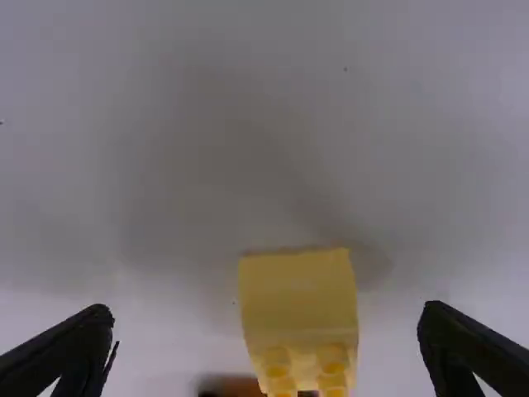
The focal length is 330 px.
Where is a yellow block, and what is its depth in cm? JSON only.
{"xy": [296, 295], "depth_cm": 8.9}
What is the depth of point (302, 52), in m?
0.064
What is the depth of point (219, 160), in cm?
7.8
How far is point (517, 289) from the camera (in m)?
0.108
